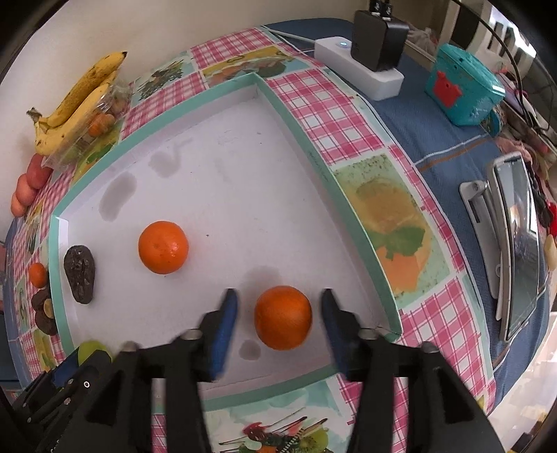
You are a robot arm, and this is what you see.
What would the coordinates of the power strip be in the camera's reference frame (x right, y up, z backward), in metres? [0.106, 0.159, -0.160]
